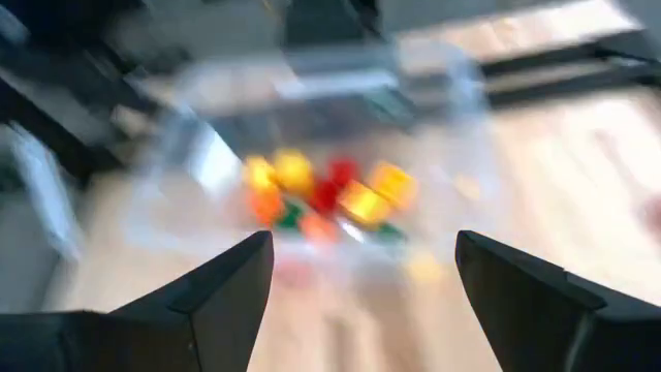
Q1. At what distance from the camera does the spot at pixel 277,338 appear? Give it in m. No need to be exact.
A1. 0.32 m

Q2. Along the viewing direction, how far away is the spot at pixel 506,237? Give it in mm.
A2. 330 mm

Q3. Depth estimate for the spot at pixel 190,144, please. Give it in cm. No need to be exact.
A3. 29 cm

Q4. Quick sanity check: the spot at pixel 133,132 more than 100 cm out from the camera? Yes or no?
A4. no

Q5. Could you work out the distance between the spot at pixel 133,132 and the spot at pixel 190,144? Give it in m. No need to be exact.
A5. 0.26 m

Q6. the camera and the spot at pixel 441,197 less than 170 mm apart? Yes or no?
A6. no

